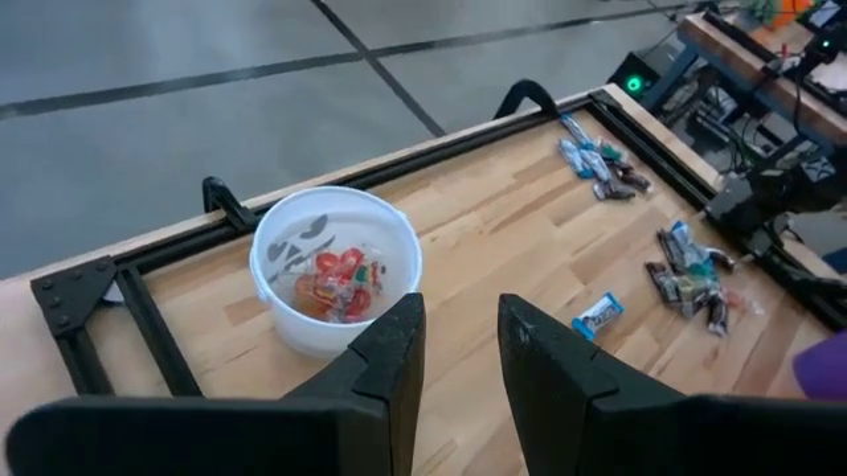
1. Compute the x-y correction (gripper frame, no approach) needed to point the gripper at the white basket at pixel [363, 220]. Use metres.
The gripper should go 0.076 metres left and 0.075 metres down.
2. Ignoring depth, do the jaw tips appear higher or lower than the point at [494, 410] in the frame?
The jaw tips are higher in the frame.
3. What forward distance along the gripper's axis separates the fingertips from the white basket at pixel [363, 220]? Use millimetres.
That'd be 327 millimetres.
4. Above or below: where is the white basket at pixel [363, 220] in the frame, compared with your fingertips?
The white basket at pixel [363, 220] appears above the fingertips in the frame.
